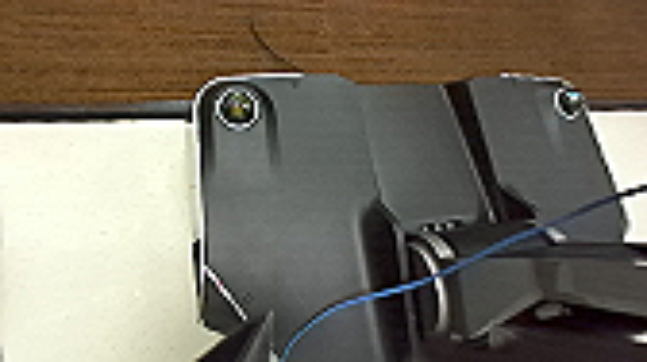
the spot at pixel (248, 221) depth estimate (cm): 42
the spot at pixel (494, 275) depth estimate (cm): 31
distant one of the spot at pixel (390, 290), the spot at pixel (248, 244): spot at pixel (248, 244)
the spot at pixel (606, 236) z distance from camera (cm): 56
distance the spot at pixel (248, 244) to the spot at pixel (494, 275) (cm): 26
Euclidean distance the spot at pixel (271, 48) to the spot at pixel (606, 236) (cm): 72
the spot at pixel (271, 48) camera range (cm): 77
the spot at pixel (425, 229) depth value (cm): 48
